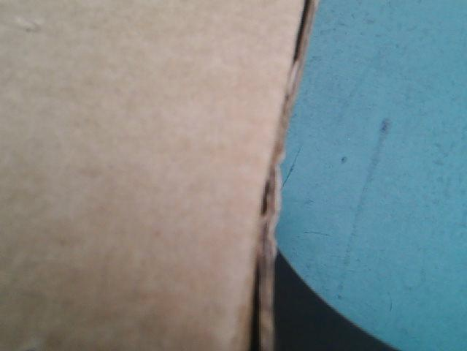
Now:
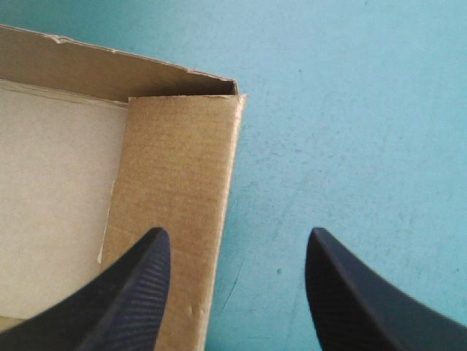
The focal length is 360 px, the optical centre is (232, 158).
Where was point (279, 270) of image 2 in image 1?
[343, 158]
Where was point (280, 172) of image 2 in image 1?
[348, 45]
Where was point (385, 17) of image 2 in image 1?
out of view
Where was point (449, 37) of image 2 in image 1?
out of view
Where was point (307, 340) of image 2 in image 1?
[376, 241]
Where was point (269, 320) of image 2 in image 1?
[330, 214]
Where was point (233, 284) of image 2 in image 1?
[289, 170]
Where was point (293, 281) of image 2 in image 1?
[360, 172]
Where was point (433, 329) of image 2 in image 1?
on the gripper
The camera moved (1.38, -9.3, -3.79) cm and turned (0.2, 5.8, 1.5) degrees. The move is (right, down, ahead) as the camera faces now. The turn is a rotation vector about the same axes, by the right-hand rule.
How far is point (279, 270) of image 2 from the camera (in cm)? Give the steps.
Same point in image 1: (343, 158)
Lens distortion: small
With the camera's turn undone = (343, 158) rotated by (-0.2, -5.8, -1.5) degrees = (304, 157)
Disparity in y = 157 - 270 = -113 px
Pixels from centre = 157 - 158 = -1 px
Depth = (focal length * move down - pixels from centre * move ahead) / disparity = (360 * (-9.3) - (-1) * (-3.79)) / (-113) = (-3348 - 3.79) / (-113) = -3351.79 / (-113) = 29.7 cm
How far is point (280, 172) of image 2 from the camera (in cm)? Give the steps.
Same point in image 1: (348, 45)
Lens distortion: small
With the camera's turn undone = (348, 45) rotated by (-0.2, -5.8, -1.5) degrees = (306, 47)
Disparity in y = 47 - 172 = -125 px
Pixels from centre = 47 - 158 = -111 px
Depth = (focal length * move down - pixels from centre * move ahead) / disparity = (360 * (-9.3) - (-111) * (-3.79)) / (-125) = (-3348 - 420.69) / (-125) = -3768.69 / (-125) = 30.1 cm
